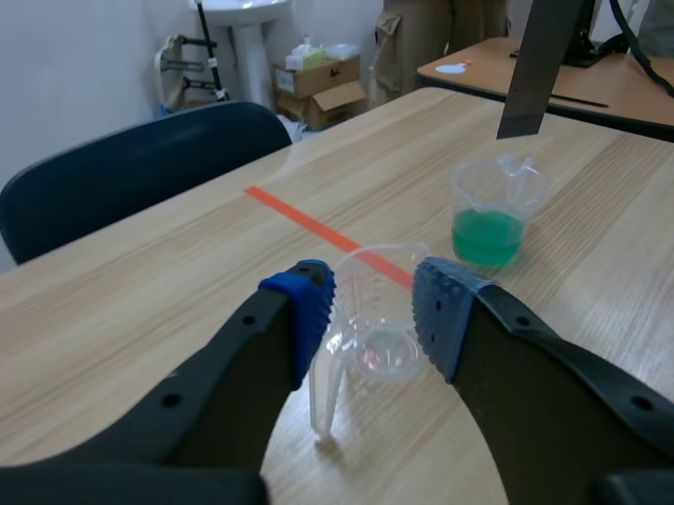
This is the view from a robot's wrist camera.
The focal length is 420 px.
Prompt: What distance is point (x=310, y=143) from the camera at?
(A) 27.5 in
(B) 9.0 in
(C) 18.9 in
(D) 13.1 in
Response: (A) 27.5 in

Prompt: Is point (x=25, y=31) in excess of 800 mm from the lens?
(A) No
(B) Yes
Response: (B) Yes

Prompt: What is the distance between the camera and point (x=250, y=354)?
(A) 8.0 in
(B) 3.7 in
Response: (B) 3.7 in

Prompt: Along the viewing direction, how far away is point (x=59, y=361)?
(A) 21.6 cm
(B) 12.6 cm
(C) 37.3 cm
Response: (C) 37.3 cm

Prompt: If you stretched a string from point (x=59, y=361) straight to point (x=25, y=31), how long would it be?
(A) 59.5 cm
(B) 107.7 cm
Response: (B) 107.7 cm

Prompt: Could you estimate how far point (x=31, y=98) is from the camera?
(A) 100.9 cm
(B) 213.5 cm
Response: (A) 100.9 cm

